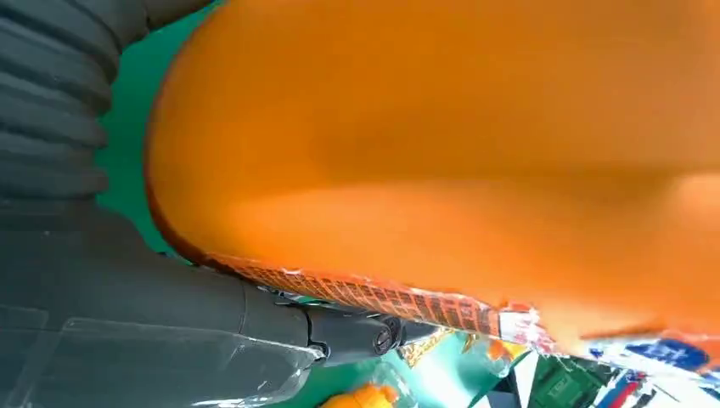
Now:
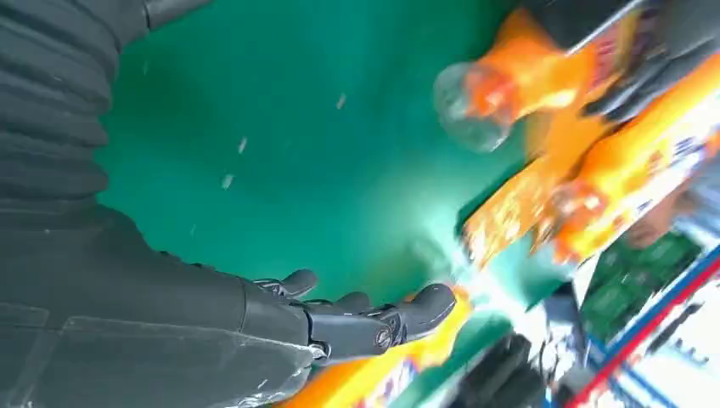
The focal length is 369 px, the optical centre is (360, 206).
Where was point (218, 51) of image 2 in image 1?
[130, 166]
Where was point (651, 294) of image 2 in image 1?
[602, 384]
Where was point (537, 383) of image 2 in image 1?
out of view
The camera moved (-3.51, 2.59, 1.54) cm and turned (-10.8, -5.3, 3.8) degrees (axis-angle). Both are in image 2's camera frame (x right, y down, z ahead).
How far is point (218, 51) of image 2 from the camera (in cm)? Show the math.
In image 1: (130, 166)
Lens distortion: small
Without the rotation = (130, 166) rotated by (10.8, 5.3, -3.8) degrees = (164, 112)
Disparity in y = 112 - 51 = 61 px
Pixels from centre = 112 - 206 = -94 px
Depth = (focal length * move down - pixels from centre * move ahead) / disparity = (369 * 2.59 - (-94) * 1.54) / 61 = (955.71 - (-144.76)) / 61 = 1100.47 / 61 = 18.0 cm
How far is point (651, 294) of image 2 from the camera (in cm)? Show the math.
In image 1: (602, 384)
Lens distortion: small
Without the rotation = (602, 384) rotated by (10.8, 5.3, -3.8) degrees = (645, 296)
Disparity in x = 645 - 651 = -6 px, too small to triangulate
Estimated depth ≈ 243.4 cm
